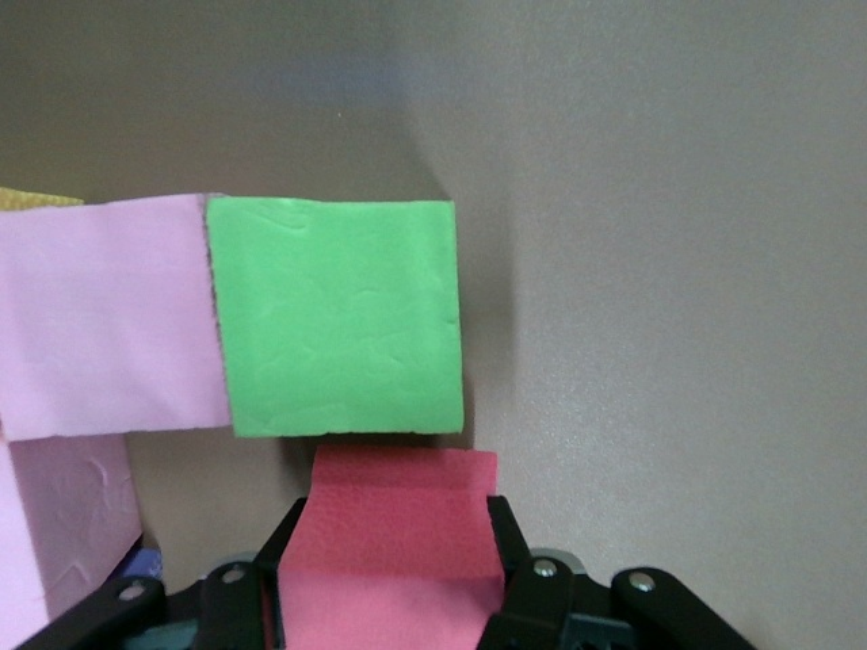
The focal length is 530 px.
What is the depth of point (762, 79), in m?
0.173
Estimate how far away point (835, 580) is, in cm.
20.6
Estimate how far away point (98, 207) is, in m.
0.126
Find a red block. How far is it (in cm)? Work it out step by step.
Position in the image: (393, 522)
Opposite edges: (286, 547), (497, 547)
Size in pixels = 497 − 286 = 211 px
Real size ≈ 4.8 cm
Distance from the camera = focal length × real size ÷ size in pixels = 530 × 4.8 ÷ 211 = 12.1 cm
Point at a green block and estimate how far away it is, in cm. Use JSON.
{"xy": [339, 318], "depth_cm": 12.9}
